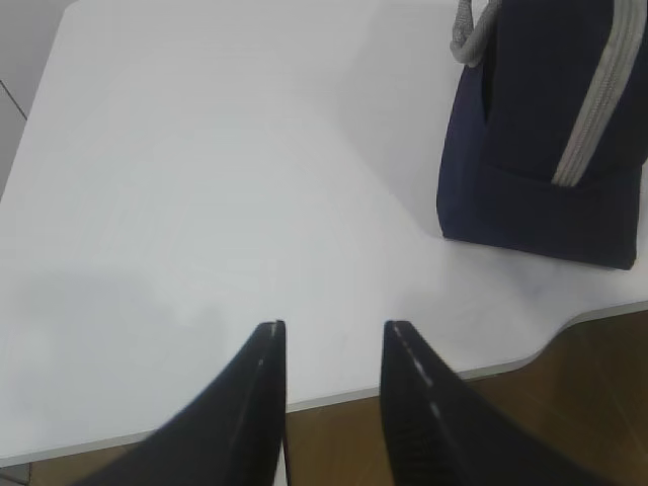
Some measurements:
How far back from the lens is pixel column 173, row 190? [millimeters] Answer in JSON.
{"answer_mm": 473}

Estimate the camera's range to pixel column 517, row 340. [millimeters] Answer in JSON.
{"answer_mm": 348}

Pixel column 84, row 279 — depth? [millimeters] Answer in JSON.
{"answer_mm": 418}

